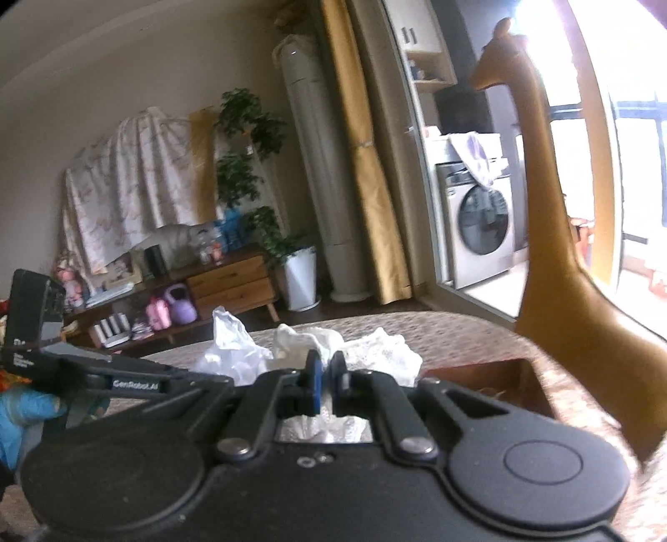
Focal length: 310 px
Please report the distance between the lens and the spot at pixel (460,333). In meters, please.
Answer: 0.60
Please identify which of the spot at pixel (430,353) and the spot at pixel (351,471) is nearest the camera.
Answer: spot at pixel (351,471)
What's the distance to the spot at pixel (417,301) from the camera position in meters?
Answer: 1.81
Along the viewing direction, how far away is the spot at pixel (280,112) in meters?
Answer: 1.79
How distant is the spot at pixel (430,353) from the spot at pixel (417,301) in meters?
Answer: 1.29
the depth at the spot at pixel (410,300) in meters?
Answer: 1.84
